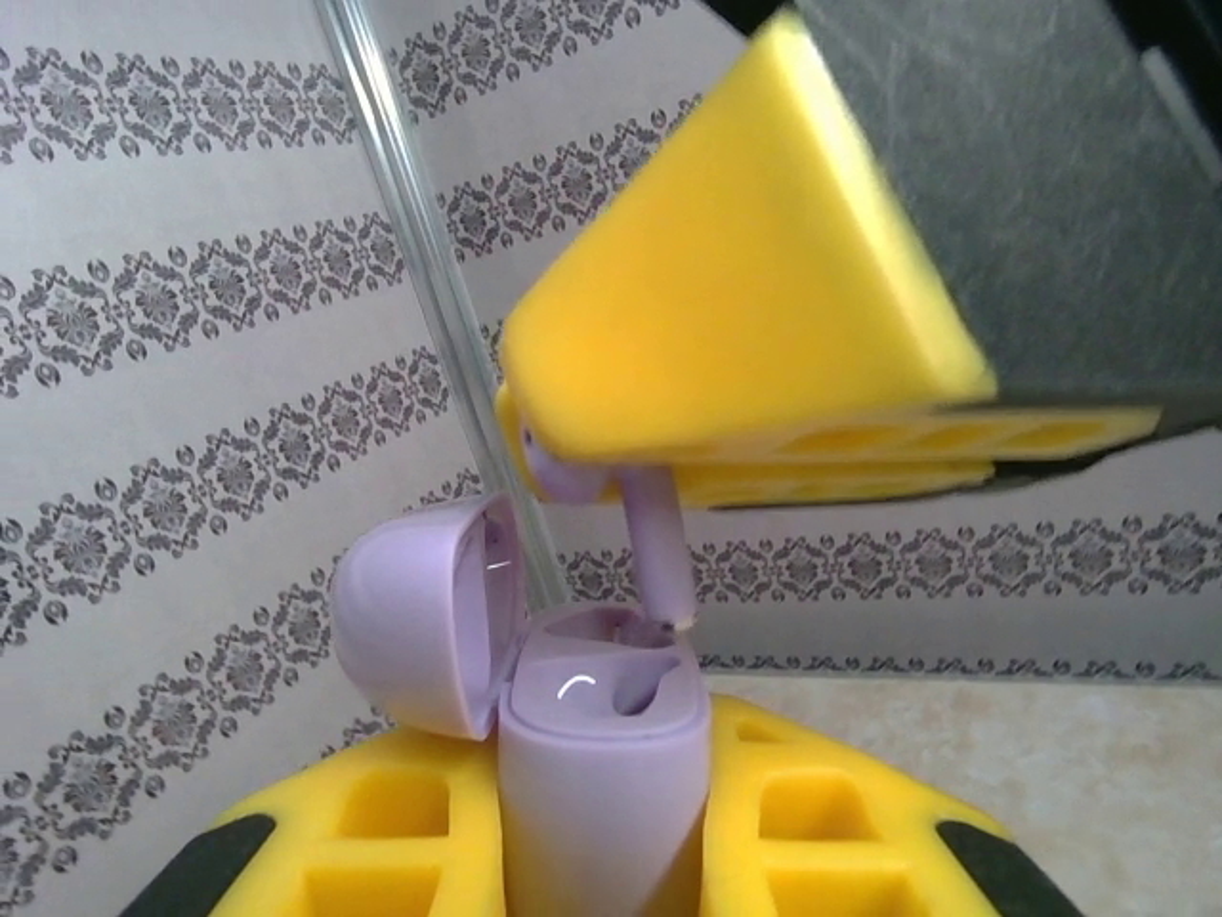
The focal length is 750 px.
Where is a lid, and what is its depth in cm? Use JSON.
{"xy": [421, 610], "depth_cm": 7.2}
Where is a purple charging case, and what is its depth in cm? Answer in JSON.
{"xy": [592, 753], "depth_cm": 6.6}
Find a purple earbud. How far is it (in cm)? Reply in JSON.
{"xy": [655, 533], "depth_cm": 8.4}
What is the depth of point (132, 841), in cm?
47.7
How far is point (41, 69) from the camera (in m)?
0.48
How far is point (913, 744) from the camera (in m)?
0.57
